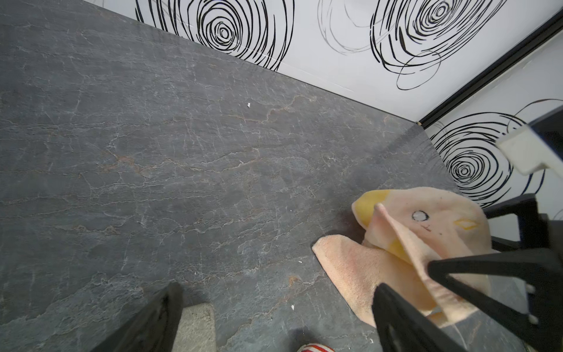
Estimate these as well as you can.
**In the wrist-mounted camera's picture, how far above or below the tool's aim does the point seen at (196, 328) appear?**
3.9 inches down.

**What's the spacing between the jaw tips and the point seen at (381, 265)?**
9.1 inches.

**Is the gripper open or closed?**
The gripper looks open.

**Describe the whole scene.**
A dark grey surface with pale veins fills most of the view, with white panels covered in black swirling circles behind it. A crumpled peach and yellow fabric item is on the right beside black gripper parts. At the bottom edge are a greyish block-like object and part of something red and white striped.

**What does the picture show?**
A black gripper is near a soft peach and yellow fabric item on a dark grey, marble-look surface.

